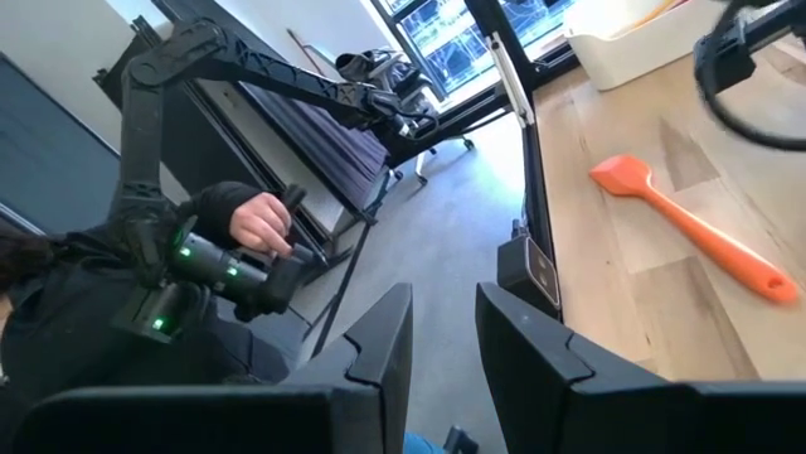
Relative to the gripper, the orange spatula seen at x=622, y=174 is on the right.
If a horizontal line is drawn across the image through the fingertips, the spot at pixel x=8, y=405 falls below it.
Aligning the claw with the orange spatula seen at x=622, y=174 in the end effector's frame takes 7.0 inches right and 1.1 inches down.
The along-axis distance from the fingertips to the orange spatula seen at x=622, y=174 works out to 10.2 inches.
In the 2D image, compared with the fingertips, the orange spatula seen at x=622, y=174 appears higher.
